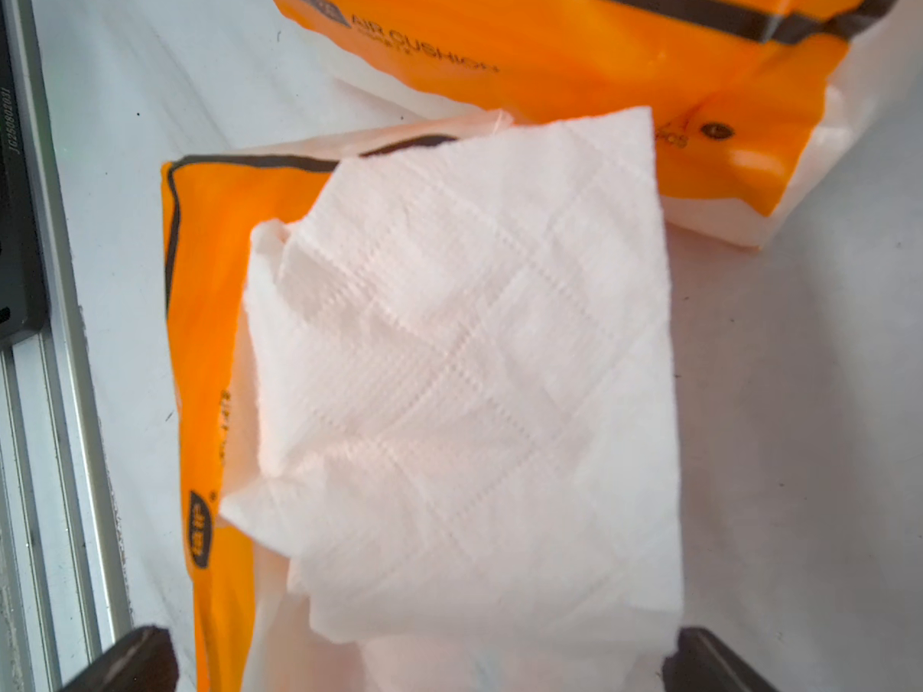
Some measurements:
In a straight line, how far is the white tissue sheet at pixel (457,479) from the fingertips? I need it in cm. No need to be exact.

around 4 cm

